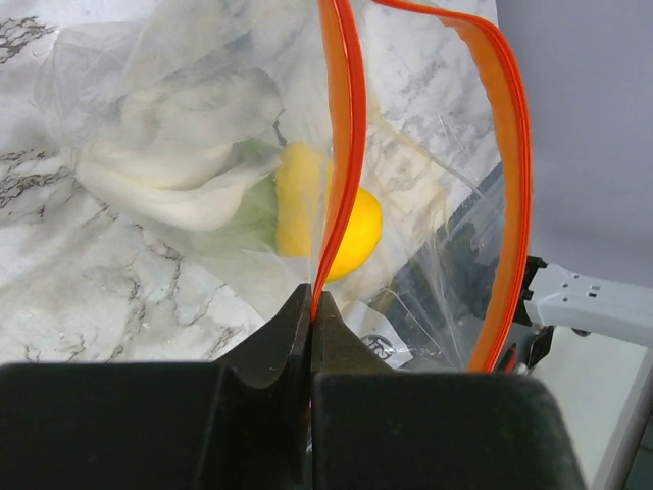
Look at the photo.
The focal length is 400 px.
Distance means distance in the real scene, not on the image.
The Euclidean distance from the point at column 297, row 58 to the point at column 111, row 329 measures 29.5 centimeters.
The distance between the camera and the point at column 85, row 261 comes out to 28.1 centimeters.
The point at column 189, row 274 is at a depth of 33.6 centimeters.
Between the point at column 111, row 329 and the point at column 297, row 58, the nearer to the camera turns out to be the point at column 111, row 329.
